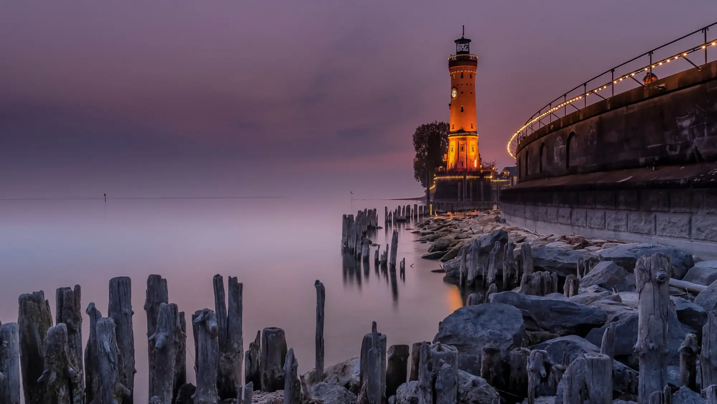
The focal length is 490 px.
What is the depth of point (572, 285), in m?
8.516
